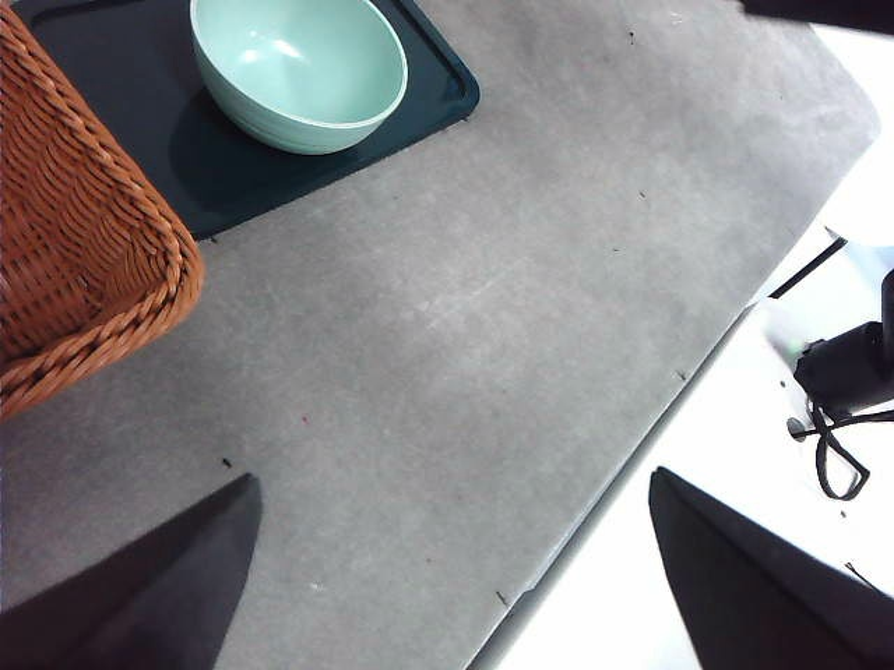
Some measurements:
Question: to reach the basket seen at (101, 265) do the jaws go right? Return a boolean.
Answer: false

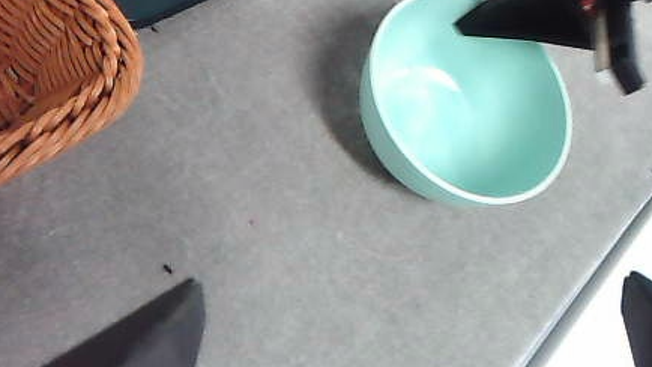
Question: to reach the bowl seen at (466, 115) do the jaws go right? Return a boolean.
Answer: true

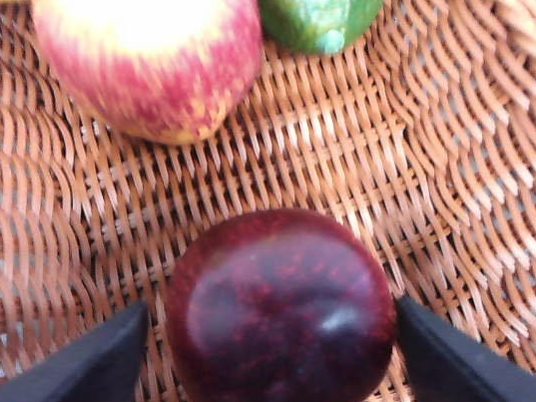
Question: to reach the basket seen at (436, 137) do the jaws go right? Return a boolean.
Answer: true

